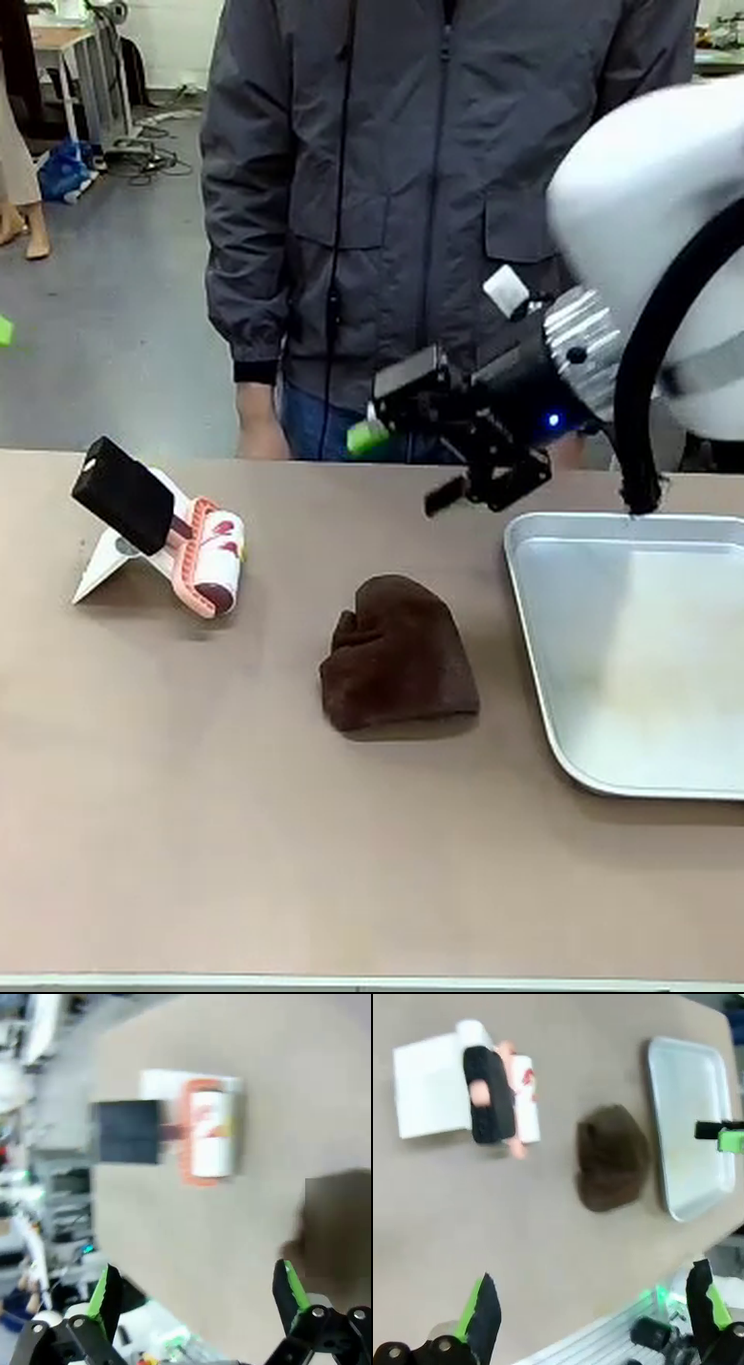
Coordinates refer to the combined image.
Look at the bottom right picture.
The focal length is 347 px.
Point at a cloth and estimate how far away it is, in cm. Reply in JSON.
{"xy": [612, 1158], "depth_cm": 51.1}
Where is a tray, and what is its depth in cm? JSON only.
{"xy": [678, 1076], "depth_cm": 68.4}
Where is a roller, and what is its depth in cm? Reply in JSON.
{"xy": [491, 1095], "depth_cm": 26.1}
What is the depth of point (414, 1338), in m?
0.357
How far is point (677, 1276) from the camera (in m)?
0.888
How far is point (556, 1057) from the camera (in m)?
0.492
